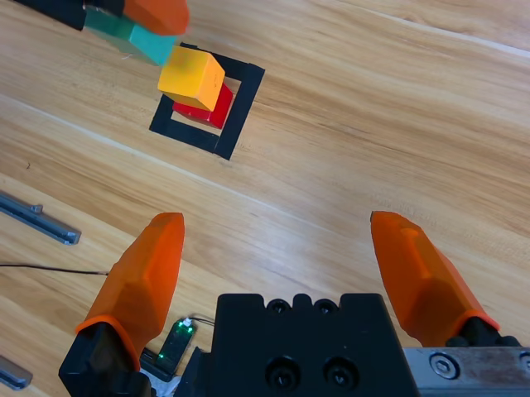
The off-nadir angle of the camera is 11 deg.
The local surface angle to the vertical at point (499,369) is 33 deg.
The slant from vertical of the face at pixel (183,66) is 88 deg.
